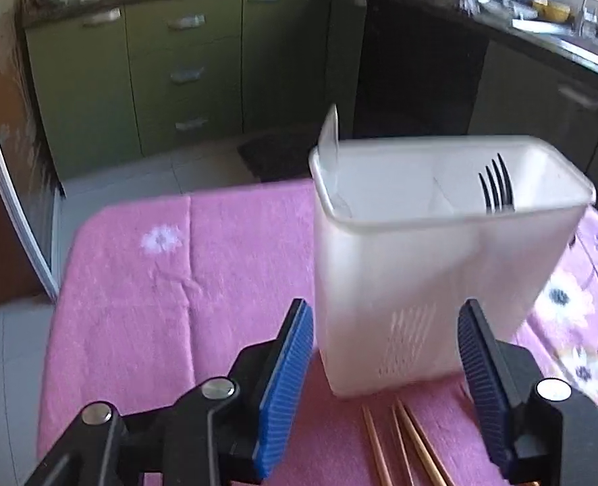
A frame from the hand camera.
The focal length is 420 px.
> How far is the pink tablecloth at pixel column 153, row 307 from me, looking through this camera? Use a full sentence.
Seen from the camera, the pink tablecloth at pixel column 153, row 307 lies at a depth of 0.328 m.
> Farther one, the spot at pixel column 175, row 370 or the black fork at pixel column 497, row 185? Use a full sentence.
Given the spot at pixel column 175, row 370 and the black fork at pixel column 497, row 185, the farther one from the lens is the spot at pixel column 175, row 370.
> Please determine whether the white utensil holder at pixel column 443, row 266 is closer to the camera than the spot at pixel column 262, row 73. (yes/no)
yes
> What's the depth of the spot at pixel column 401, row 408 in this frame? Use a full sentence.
The range from the camera to the spot at pixel column 401, row 408 is 0.259 m.
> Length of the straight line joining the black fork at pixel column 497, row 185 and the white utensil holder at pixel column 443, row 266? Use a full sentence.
The real-world distance between the black fork at pixel column 497, row 185 and the white utensil holder at pixel column 443, row 266 is approximately 0.079 m.
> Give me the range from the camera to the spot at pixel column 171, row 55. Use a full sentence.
Seen from the camera, the spot at pixel column 171, row 55 lies at a depth of 1.466 m.
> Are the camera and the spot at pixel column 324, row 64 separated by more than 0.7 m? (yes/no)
yes
